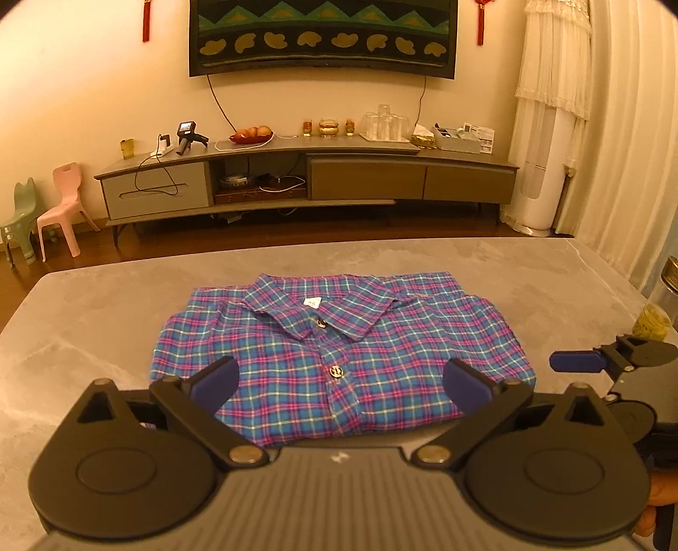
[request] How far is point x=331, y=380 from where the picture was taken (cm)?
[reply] approximately 26.9 centimeters
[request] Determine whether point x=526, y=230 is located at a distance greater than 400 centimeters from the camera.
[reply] no
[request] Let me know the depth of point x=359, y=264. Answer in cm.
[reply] approximately 44.4 centimeters
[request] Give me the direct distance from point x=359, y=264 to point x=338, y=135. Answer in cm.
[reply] approximately 149.2 centimeters
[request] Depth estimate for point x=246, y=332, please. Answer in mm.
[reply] approximately 316 millimeters
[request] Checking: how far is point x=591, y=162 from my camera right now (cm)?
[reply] approximately 136.5 centimeters
